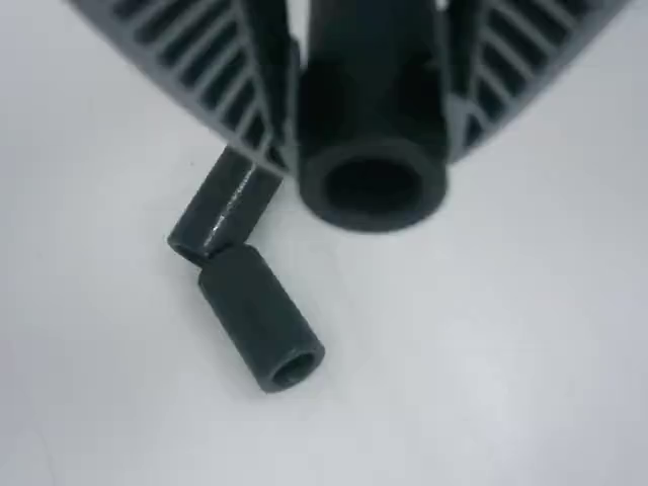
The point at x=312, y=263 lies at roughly 23.2 centimeters from the camera.
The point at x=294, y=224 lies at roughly 22.5 centimeters from the camera.
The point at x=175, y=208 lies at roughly 22.2 centimeters from the camera.
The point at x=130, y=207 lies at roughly 22.2 centimeters from the camera.
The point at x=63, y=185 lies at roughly 21.8 centimeters from the camera.
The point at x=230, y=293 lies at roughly 19.5 centimeters from the camera.
